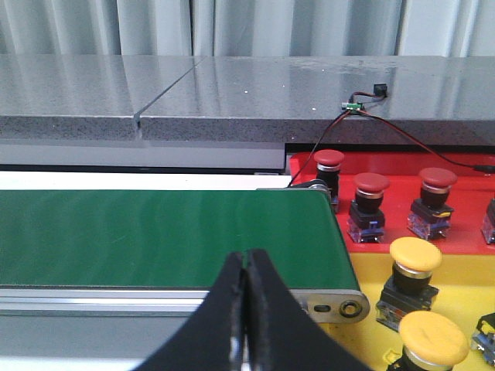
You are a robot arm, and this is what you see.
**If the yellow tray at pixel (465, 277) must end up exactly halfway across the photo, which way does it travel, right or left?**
left

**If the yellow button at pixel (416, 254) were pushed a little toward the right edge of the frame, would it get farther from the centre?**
yes

